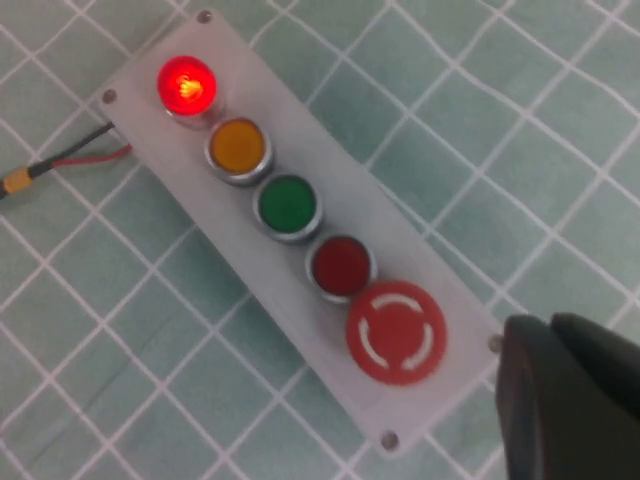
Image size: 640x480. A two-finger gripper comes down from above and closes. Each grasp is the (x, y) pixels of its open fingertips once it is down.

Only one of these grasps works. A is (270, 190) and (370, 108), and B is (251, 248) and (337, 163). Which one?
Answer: B

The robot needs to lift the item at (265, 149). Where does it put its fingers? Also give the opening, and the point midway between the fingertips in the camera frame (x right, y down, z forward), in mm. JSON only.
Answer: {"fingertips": [[248, 253], [353, 174]], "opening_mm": 58, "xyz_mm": [-5, -15, 264]}

